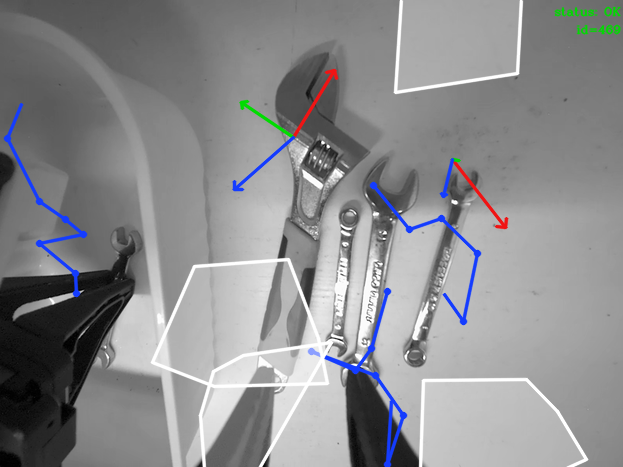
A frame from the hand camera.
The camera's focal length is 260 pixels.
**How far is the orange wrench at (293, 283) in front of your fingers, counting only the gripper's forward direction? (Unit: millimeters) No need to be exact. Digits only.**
63

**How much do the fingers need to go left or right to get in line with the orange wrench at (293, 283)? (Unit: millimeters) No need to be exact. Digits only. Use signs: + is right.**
-7

